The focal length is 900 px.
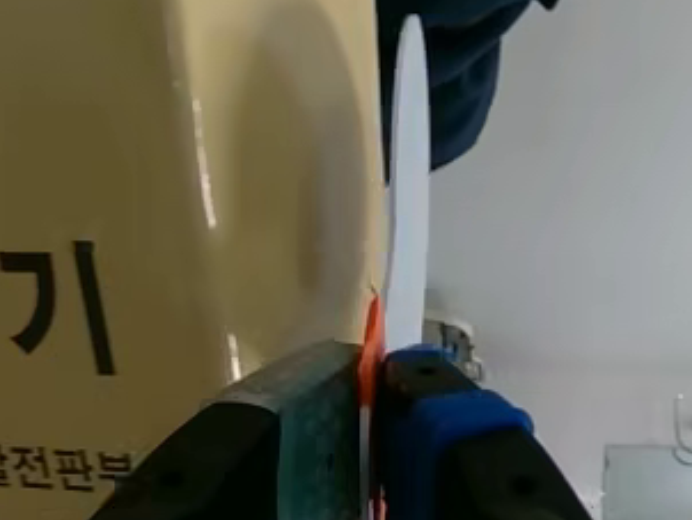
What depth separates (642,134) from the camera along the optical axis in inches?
58.12

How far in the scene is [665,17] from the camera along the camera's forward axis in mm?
1235

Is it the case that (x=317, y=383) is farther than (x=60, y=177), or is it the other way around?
(x=60, y=177)

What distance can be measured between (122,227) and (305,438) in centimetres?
4.4

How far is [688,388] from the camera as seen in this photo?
238.0 centimetres

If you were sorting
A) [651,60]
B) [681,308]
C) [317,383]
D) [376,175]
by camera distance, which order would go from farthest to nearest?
[681,308] → [651,60] → [376,175] → [317,383]

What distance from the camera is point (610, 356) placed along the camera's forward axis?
7.709 ft

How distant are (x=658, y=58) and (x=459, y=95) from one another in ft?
2.713

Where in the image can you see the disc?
(406, 156)

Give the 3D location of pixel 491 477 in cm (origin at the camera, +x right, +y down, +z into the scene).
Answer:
(1.5, 2.2, 8.9)

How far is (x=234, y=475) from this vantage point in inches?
3.40

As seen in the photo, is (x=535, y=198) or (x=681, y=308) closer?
(x=535, y=198)

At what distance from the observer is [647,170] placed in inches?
61.76

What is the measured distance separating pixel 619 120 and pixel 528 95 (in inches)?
6.26

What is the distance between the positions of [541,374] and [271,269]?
247.7cm

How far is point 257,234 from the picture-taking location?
0.144 m

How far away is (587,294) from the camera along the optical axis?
2052mm

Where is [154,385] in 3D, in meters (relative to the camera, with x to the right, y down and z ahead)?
(-0.028, 0.019, 0.134)
